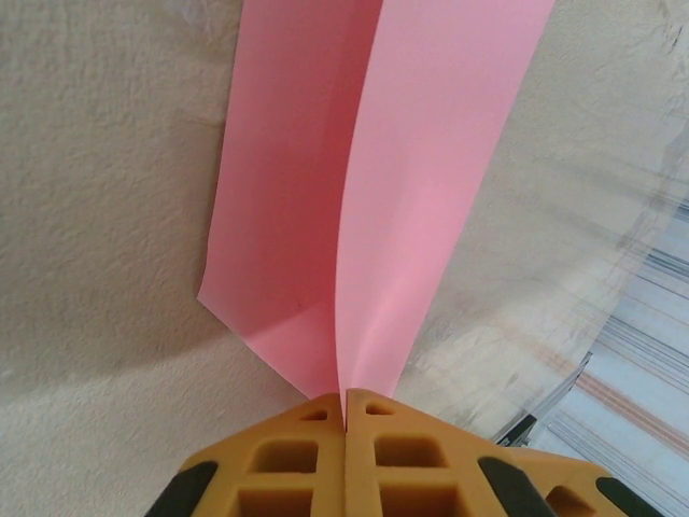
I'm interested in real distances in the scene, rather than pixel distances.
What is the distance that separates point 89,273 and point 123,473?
58 mm

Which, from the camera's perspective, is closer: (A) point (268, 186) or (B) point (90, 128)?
(B) point (90, 128)

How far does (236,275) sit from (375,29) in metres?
0.059

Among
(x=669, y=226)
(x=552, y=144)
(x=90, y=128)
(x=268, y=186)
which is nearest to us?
(x=90, y=128)

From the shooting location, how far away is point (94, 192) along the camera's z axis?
0.216ft

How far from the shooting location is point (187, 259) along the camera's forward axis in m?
0.083

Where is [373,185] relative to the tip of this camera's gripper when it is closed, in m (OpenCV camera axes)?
(0.008, -0.052, 0.016)

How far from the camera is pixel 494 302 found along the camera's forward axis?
22.1 cm

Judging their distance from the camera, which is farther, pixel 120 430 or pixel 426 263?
pixel 426 263

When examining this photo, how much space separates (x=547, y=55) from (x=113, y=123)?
0.134m

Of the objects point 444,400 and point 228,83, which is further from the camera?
point 444,400

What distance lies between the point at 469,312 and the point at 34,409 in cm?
17.5

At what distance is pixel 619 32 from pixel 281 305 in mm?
173

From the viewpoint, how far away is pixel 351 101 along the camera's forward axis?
0.286ft

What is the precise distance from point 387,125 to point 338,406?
66mm

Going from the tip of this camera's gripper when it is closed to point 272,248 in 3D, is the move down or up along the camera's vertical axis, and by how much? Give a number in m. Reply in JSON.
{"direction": "up", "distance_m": 0.036}

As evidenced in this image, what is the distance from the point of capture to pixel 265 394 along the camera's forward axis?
0.406 ft

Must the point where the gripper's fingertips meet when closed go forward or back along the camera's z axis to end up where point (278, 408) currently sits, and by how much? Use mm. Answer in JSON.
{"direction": "forward", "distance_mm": 38}

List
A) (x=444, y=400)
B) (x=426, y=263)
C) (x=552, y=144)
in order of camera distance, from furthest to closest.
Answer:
1. (x=444, y=400)
2. (x=552, y=144)
3. (x=426, y=263)

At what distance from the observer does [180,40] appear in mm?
64

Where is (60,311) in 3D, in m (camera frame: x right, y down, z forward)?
(-0.048, 0.010, 0.072)

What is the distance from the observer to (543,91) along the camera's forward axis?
14.6 cm

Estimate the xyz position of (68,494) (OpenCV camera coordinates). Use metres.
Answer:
(-0.060, 0.053, 0.092)

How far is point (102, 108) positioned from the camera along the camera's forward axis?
0.061 m

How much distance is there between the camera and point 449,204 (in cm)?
14.0

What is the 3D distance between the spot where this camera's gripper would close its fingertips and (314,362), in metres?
0.014

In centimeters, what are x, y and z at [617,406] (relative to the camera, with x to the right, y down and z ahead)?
(42.5, 23.1, 63.6)
